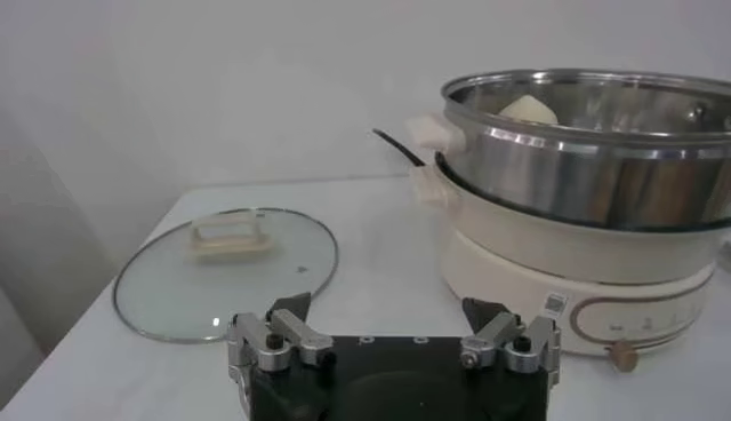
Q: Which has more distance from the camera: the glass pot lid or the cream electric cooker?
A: The glass pot lid
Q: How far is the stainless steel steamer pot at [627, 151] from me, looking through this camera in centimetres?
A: 25.6 cm
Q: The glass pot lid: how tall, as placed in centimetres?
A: 4.5 cm
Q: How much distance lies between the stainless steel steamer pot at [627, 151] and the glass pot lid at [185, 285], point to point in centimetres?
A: 46.2 cm
